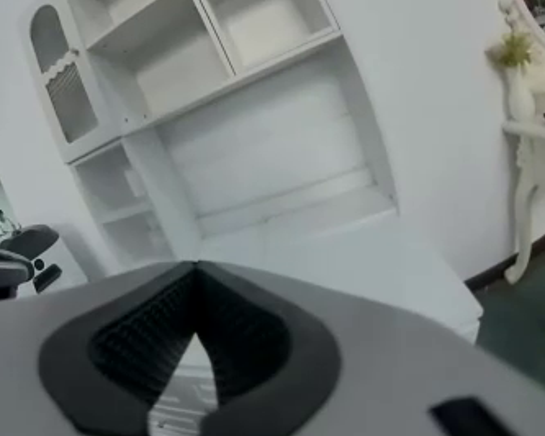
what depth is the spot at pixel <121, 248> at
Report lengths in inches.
35.1 inches
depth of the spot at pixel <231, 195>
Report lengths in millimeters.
966 millimeters
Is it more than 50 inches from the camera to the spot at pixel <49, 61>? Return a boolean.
false
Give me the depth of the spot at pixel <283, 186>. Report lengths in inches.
36.9 inches
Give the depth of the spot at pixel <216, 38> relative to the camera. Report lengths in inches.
19.7 inches
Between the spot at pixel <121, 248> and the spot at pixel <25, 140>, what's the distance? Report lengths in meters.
0.901 meters
